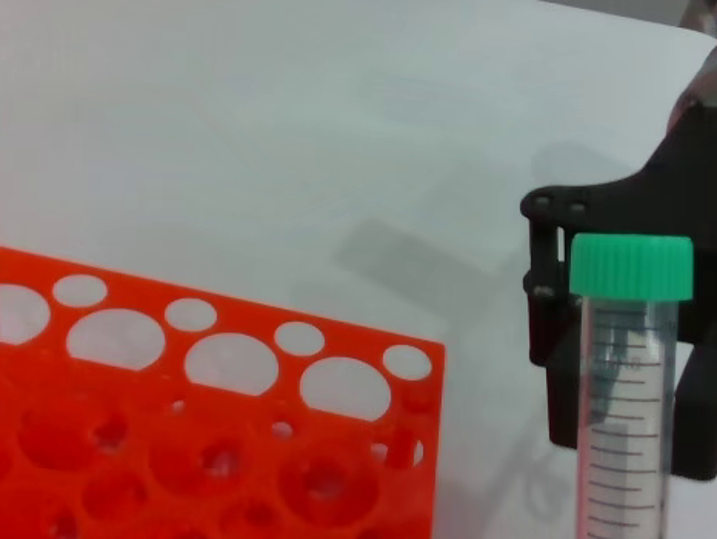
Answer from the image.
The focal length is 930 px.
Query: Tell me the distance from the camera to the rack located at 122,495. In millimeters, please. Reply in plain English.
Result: The depth is 285 millimetres.
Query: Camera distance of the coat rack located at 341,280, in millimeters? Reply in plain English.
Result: I can't see the coat rack here.
